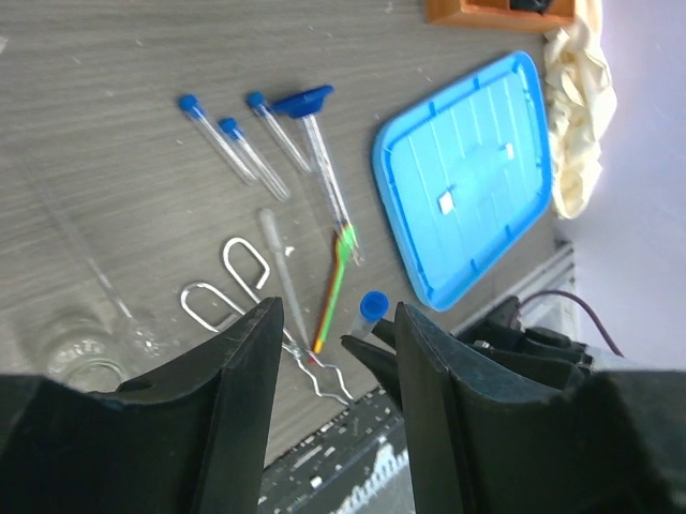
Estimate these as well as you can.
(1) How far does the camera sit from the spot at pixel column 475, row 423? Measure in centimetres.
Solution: 6 centimetres
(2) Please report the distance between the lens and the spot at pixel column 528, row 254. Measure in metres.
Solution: 0.68 metres
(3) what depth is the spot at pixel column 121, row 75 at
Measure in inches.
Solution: 11 inches
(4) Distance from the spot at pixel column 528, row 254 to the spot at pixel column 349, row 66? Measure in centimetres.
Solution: 44 centimetres
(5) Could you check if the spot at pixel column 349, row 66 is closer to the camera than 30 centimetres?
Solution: No
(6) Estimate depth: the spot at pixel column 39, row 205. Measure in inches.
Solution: 11 inches
